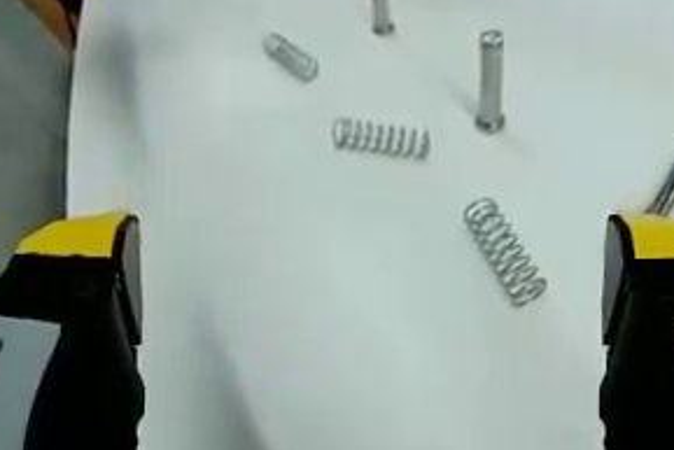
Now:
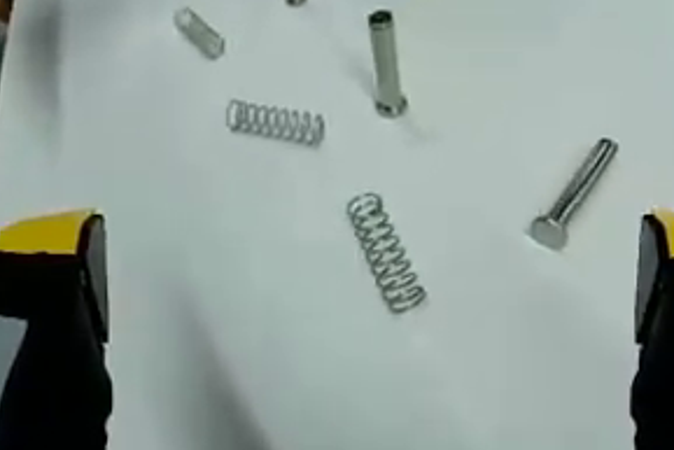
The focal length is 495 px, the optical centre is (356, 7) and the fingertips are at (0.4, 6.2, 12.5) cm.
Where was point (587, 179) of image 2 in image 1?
out of view
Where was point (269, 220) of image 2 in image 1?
[383, 227]
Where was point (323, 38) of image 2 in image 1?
[414, 63]
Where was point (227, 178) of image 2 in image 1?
[331, 191]
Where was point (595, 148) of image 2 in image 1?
out of view
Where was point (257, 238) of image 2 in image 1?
[372, 245]
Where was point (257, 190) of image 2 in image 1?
[363, 201]
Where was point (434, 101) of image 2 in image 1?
[530, 117]
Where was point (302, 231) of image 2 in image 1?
[410, 239]
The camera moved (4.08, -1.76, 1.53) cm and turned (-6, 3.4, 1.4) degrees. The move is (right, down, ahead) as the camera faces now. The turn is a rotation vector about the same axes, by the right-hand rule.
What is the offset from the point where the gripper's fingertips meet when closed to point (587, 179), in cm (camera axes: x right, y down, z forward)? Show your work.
In image 1: out of view, so can't triangulate
Depth by eye ≈ 18.8 cm
Right of the camera ≈ 10.0 cm
Down from the camera ≈ 7.4 cm
Offset = (right, down, depth) - fingertips = (10.0, 7.4, 18.8) - (0.4, 6.2, 12.5) = (9.6, 1.2, 6.3) cm
Between the fingers? no
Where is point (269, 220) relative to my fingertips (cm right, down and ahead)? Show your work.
In image 1: (383, 227)
Lens distortion: too large to triangulate
Depth by eye ≈ 20.5 cm
Right of the camera ≈ -3.9 cm
Down from the camera ≈ 9.5 cm
Offset = (right, down, depth) - fingertips = (-3.9, 9.5, 20.5) - (0.4, 6.2, 12.5) = (-4.3, 3.3, 8.0) cm
Between the fingers? no
